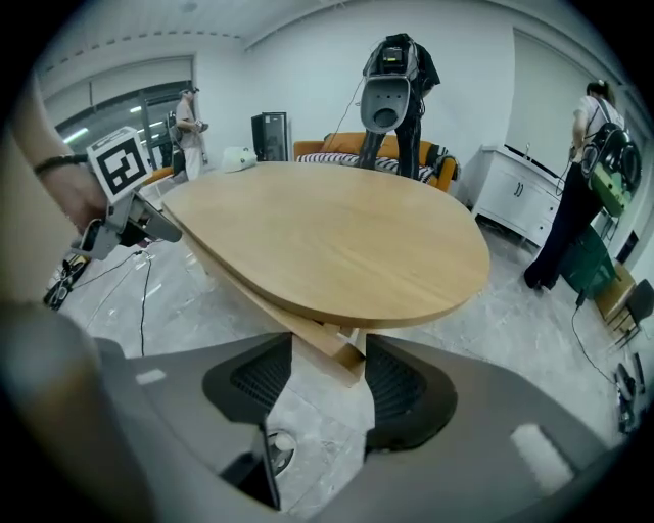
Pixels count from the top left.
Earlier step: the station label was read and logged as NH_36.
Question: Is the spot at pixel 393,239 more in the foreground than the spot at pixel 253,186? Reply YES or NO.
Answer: YES.

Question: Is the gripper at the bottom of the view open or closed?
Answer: It is open

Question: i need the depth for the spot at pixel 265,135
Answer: Approx. 2.043m.

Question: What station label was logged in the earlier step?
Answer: NH_36

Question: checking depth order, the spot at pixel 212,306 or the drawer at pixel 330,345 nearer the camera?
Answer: The drawer at pixel 330,345.

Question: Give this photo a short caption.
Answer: People around an oval wooden table

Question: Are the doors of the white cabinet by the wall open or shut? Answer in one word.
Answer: Shut

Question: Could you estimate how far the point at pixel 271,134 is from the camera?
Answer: Approx. 2.080m.

